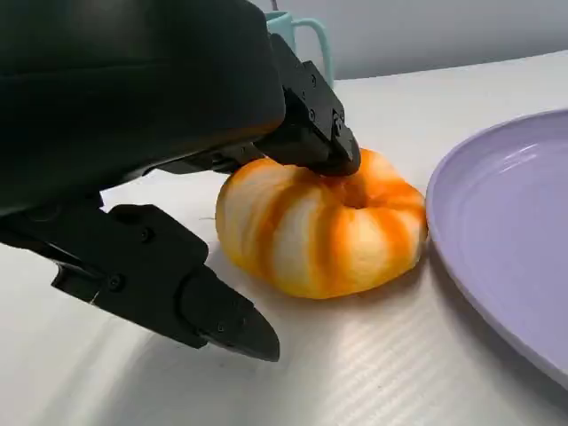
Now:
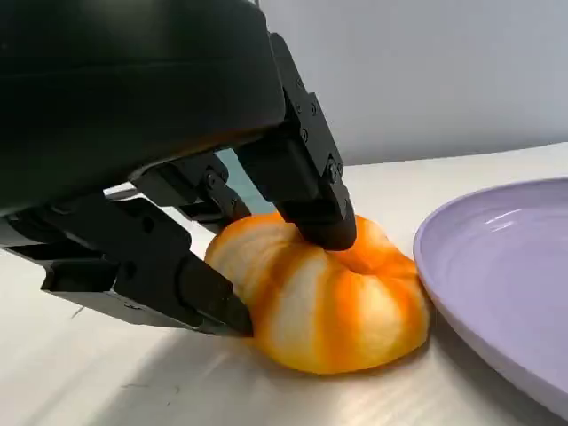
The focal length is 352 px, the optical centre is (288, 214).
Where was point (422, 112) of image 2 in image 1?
[444, 13]
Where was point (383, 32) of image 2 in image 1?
out of view
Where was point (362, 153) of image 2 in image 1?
[373, 64]
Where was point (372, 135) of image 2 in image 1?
[385, 43]
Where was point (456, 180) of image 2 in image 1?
[478, 102]
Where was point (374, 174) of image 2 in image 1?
[387, 93]
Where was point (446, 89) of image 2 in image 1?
out of view
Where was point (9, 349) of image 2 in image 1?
[51, 312]
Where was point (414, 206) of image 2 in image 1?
[434, 138]
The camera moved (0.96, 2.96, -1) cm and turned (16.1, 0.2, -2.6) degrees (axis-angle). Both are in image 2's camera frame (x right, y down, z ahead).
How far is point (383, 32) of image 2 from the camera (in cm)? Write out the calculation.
In image 1: out of view, so can't triangulate
Depth ≈ 41.4 cm
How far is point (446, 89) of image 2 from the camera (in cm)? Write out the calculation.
In image 1: out of view, so can't triangulate
Depth ≈ 42.3 cm
